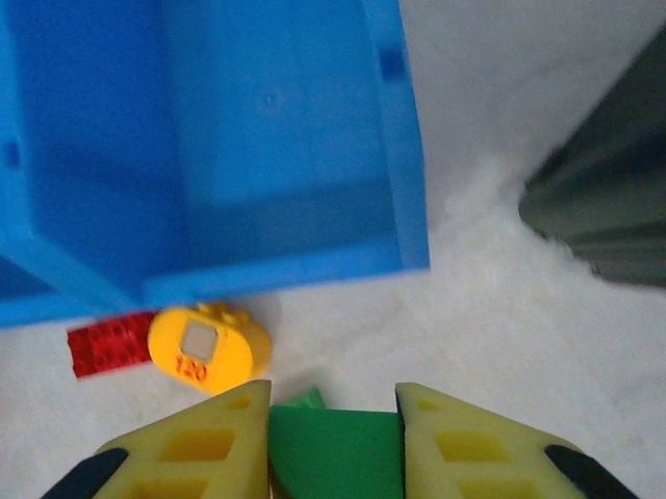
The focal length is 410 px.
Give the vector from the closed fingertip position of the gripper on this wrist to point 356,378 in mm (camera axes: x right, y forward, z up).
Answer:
(15, 143, -39)

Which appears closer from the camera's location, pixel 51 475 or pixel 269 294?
pixel 269 294

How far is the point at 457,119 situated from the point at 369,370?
151 millimetres

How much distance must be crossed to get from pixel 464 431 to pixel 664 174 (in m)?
0.079

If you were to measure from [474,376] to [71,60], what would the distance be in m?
0.256

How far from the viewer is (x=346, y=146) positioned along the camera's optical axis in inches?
9.23

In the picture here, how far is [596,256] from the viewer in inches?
6.59

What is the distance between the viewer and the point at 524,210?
0.191 meters

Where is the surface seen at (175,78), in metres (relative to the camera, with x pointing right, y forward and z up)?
(-0.096, 0.256, 0.109)

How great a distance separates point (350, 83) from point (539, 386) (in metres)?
0.197

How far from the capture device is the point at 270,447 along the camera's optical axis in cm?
7.5

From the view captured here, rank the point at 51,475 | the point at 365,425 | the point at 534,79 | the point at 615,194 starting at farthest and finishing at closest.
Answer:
1. the point at 51,475
2. the point at 534,79
3. the point at 615,194
4. the point at 365,425

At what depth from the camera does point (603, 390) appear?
0.211 metres

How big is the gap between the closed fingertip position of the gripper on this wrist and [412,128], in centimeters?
8.7

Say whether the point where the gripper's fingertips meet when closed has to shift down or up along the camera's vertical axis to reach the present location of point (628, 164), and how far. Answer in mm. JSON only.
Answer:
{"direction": "up", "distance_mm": 58}

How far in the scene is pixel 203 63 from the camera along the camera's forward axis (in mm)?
252

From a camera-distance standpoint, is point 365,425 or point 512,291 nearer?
point 365,425

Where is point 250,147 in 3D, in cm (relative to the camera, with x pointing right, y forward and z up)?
(-4.7, 24.7, 6.3)

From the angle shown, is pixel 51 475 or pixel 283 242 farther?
pixel 51 475

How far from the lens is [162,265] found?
22.1 centimetres

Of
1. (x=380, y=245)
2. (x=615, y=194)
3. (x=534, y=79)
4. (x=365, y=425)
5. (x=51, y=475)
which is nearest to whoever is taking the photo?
(x=365, y=425)

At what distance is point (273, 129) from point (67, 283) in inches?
5.37

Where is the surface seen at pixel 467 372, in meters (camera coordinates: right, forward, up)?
(0.077, 0.224, -0.067)

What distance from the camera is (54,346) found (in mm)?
275

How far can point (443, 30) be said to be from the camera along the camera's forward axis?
0.230m

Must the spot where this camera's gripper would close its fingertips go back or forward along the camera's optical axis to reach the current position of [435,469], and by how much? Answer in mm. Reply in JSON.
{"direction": "back", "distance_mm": 35}

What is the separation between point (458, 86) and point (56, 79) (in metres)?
0.199
